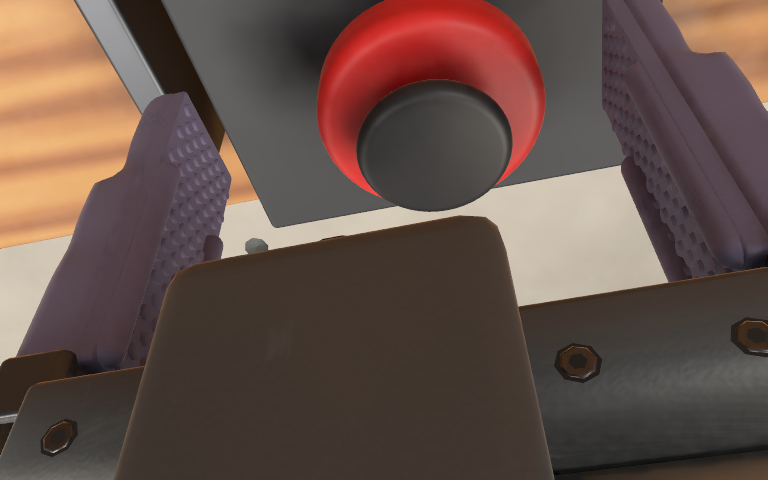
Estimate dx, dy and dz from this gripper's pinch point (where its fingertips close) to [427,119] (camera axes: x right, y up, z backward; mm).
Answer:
(6, -8, 14)

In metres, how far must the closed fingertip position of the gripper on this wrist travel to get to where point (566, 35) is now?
0.06

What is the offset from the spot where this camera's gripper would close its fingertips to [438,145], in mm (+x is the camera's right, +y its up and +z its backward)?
(9, -13, 10)

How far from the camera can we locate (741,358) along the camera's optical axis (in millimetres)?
64

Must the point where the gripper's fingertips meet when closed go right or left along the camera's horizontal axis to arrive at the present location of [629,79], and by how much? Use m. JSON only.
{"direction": "right", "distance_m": 0.042}

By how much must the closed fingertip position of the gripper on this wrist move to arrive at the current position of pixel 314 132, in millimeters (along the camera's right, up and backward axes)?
(-25, -1, -45)

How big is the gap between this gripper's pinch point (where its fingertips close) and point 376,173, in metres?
0.02

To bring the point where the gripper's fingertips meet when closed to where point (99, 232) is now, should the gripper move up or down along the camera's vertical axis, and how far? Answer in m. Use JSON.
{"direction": "down", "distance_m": 0.033}

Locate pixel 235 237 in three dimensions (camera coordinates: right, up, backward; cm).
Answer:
(-32.5, 0.5, -141.6)

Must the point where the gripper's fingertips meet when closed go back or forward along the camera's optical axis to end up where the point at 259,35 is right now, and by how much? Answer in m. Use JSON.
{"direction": "forward", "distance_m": 0.023}

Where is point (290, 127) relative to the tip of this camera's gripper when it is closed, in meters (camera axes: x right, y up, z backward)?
(-0.032, 0.000, -0.044)

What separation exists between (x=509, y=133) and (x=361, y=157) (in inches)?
1.32

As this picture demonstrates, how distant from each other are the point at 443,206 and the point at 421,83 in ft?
0.11

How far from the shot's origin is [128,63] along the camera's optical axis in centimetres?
19.9

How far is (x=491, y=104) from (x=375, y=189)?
1.34 inches

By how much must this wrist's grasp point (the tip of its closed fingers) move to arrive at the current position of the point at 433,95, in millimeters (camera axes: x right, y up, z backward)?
(7, -4, 18)

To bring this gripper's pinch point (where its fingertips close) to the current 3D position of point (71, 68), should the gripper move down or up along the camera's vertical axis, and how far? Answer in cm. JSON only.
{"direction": "up", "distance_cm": 2.9}

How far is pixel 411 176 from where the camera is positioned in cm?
15.1

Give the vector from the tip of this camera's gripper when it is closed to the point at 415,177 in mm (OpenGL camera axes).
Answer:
(4, -20, 3)

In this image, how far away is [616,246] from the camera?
4.743 ft
